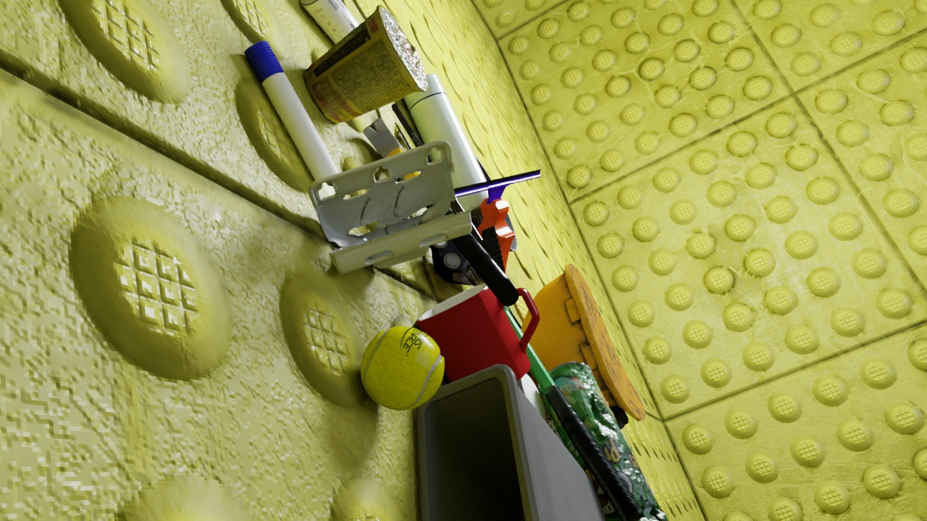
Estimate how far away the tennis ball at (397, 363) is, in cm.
52.5
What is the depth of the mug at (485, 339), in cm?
68.8
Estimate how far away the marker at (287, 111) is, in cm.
60.5
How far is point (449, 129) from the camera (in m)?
1.010
